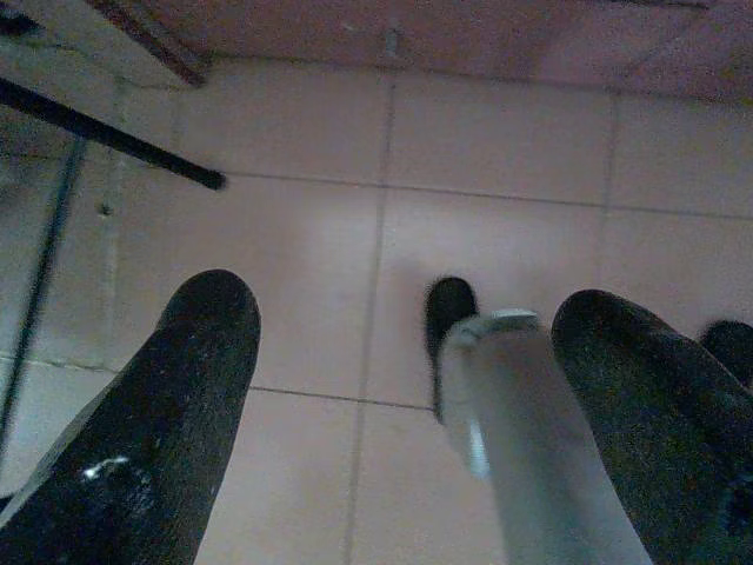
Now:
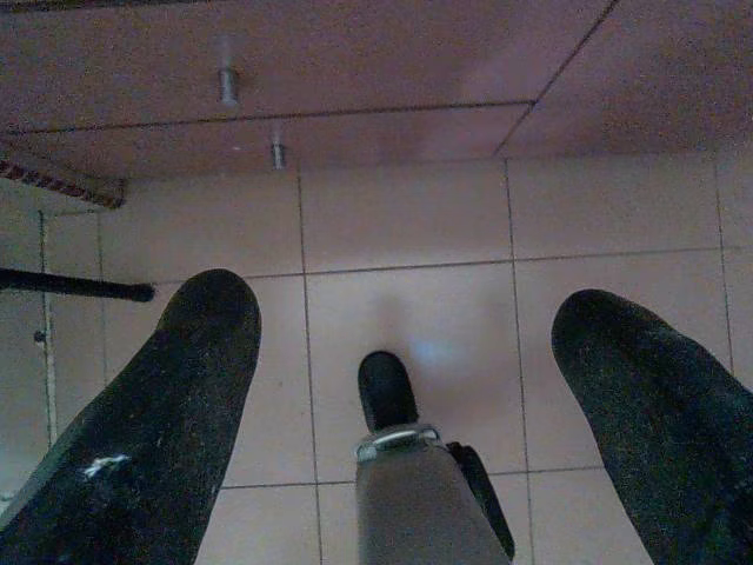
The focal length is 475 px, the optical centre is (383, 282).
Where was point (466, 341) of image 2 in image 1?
[541, 282]
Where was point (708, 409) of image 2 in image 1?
on the gripper
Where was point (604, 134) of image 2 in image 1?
[748, 72]
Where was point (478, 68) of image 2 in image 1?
out of view
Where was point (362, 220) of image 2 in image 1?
[453, 138]
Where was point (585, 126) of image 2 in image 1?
[734, 56]
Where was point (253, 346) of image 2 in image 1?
on the gripper
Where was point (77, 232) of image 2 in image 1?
[155, 108]
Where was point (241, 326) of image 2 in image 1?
on the gripper
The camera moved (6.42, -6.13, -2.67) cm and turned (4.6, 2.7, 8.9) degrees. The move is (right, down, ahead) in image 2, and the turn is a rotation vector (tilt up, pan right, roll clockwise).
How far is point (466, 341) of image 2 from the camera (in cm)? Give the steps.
Same point in image 1: (541, 282)
Lens distortion: small
Without the rotation = (541, 282) rotated by (-4.6, -2.7, -8.9) degrees = (518, 297)
Parallax in x = 518 - 466 = 52 px
Pixels from centre = 518 - 383 = 135 px
Depth = (focal length × move right - pixels from centre × move ahead) / parallax = (475 × 6.42 - 135 × (-2.67)) / 52 = (3049.5 - (-360.45)) / 52 = 3409.95 / 52 = 65.6 cm
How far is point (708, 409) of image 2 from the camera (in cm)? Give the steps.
Same point in image 1: it moves with the camera, so can't triangulate
Depth by eye ≈ 6.2 cm
